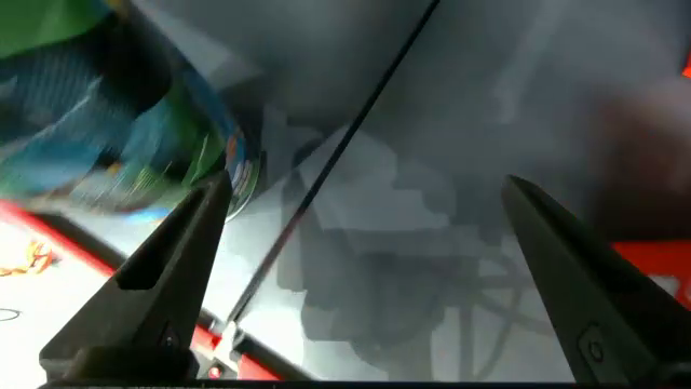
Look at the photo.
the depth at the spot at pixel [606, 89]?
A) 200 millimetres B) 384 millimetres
A
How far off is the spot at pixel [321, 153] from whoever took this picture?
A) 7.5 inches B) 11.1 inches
A
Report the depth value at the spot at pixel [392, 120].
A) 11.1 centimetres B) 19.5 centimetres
B
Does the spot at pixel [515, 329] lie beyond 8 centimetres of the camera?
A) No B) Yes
B
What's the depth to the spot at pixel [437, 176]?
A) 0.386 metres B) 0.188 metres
B
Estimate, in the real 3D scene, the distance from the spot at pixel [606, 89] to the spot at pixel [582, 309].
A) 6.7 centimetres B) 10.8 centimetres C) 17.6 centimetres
C
